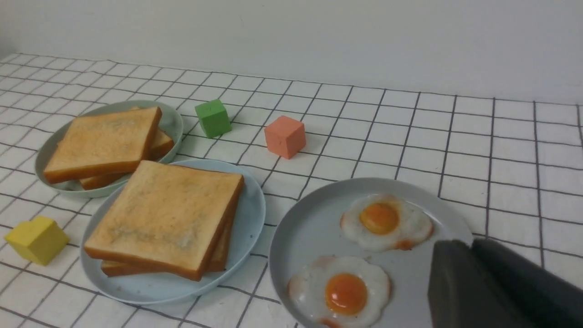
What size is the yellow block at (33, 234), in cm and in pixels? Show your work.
Actual span ≈ 4.9 cm
Edge pixels: (21, 221), (54, 257)
Span in pixels = √((54 − 21)² + (257 − 221)²) = 49 px
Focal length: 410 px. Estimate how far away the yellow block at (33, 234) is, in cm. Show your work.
Distance = focal length × actual span ÷ span in pixels = 410 × 4.9 ÷ 49 = 41.0 cm
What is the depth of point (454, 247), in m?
0.103
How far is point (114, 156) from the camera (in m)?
0.488
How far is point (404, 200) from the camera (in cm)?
43.0
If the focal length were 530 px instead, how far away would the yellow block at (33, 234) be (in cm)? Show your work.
Distance = focal length × actual span ÷ span in pixels = 530 × 4.9 ÷ 49 = 53.0 cm
